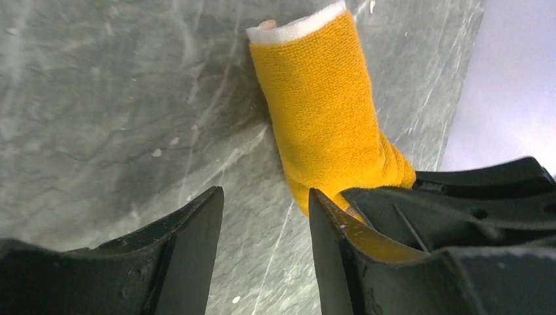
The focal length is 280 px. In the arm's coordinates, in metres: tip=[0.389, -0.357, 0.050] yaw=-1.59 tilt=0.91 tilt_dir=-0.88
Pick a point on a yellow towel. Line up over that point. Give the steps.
Yellow towel: pixel (338, 154)
Where the gripper would land: (221, 170)
Error right in the image ≈ 0.036 m
Error up in the image ≈ 0.018 m
Image right, in the arm's axes = (cos(yaw), sin(yaw)) = (cos(-1.59), sin(-1.59)) = (-0.019, -1.000)
Image up, in the arm's axes = (-sin(yaw), cos(yaw)) = (1.000, -0.019)
Move = error right × image right + error up × image up = 0.036 × (-0.019, -1.000) + 0.018 × (1.000, -0.019) = (0.017, -0.036) m
Goal = tip + move = (0.389, -0.357) + (0.017, -0.036) = (0.406, -0.393) m
Length of the move = √(0.017² + (-0.036)²) = 0.040 m
Lined up before the move (within 0.02 m)? 0.040 ≥ 0.02, so no
